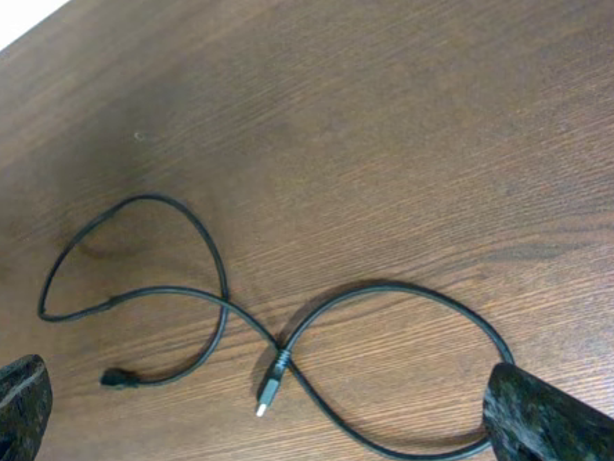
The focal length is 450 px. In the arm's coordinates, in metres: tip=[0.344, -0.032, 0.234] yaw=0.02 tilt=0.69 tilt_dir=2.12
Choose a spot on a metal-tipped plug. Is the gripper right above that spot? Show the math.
Metal-tipped plug: pixel (270, 386)
Spot straight below the gripper: (406, 324)
Offset right in the image ≈ -0.100 m
Offset up in the image ≈ -0.048 m
Image right, in the arm's axes = (cos(yaw), sin(yaw)) = (cos(0.02), sin(0.02)) = (1.000, 0.020)
Image up, in the arm's axes = (-sin(yaw), cos(yaw)) = (-0.020, 1.000)
Move = offset right × image right + offset up × image up = -0.100 × (1.000, 0.020) + (-0.048) × (-0.020, 1.000) = (-0.099, -0.050) m
Goal = tip + move = (0.344, -0.032) + (-0.099, -0.050) = (0.245, -0.082) m
Length of the move = √((-0.099)² + (-0.050)²) = 0.111 m
Lined up (within 0.02 m)? 0.111 ≥ 0.02, so no
